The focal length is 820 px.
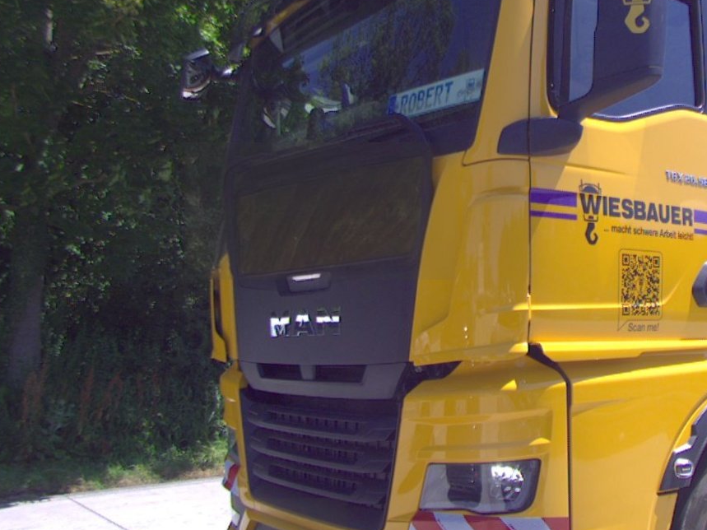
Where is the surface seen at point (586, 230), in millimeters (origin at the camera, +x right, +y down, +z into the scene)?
(838, -126, 2873)

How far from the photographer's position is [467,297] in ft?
8.97

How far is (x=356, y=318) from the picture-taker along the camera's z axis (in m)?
3.22

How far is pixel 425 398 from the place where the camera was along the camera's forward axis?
290cm

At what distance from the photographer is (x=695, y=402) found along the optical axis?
305 cm

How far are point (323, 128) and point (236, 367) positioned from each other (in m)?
1.33

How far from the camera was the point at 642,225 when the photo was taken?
2.98 meters

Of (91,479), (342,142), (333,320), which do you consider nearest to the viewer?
(333,320)

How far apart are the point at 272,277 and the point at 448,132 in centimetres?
133

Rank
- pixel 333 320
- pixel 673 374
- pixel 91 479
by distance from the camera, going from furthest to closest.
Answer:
1. pixel 91 479
2. pixel 333 320
3. pixel 673 374

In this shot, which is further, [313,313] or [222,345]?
[222,345]

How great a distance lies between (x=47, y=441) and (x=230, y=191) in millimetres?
7218

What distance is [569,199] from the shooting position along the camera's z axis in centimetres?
283

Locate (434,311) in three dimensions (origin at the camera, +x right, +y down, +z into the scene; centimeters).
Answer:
(29, 16, 287)

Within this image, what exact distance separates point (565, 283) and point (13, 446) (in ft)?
30.6

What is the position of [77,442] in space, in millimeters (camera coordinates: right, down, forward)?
(-3382, 2148, 10699)

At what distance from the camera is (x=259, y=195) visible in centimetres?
406

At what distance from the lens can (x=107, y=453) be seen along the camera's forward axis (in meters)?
10.2

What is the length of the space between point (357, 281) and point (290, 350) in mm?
654

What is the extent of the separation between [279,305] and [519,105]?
1558 mm

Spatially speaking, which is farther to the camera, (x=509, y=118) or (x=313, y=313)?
(x=313, y=313)

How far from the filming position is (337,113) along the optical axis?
11.8 feet

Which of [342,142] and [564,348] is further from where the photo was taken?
[342,142]
